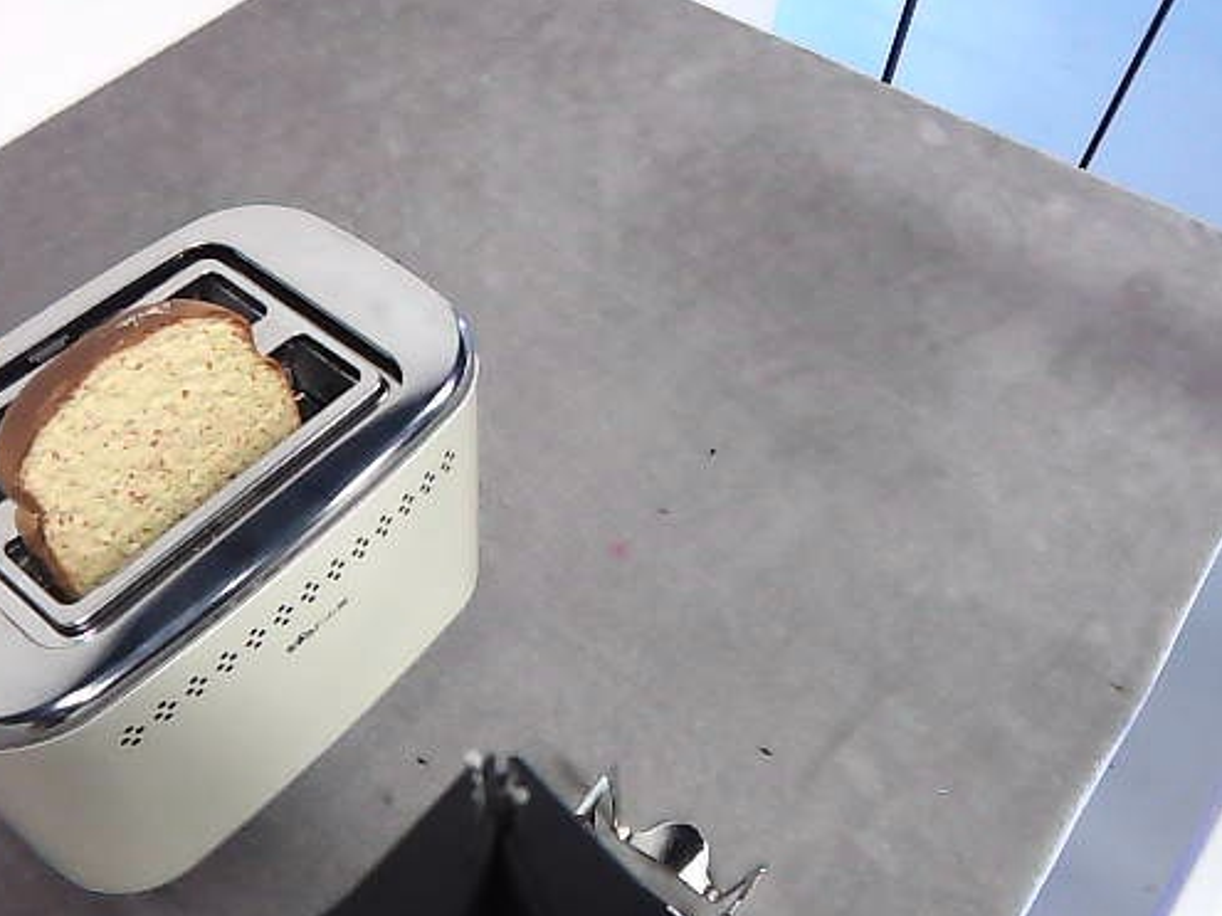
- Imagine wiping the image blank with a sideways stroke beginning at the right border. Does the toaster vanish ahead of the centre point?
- No.
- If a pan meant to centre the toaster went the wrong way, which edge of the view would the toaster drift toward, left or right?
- Left.
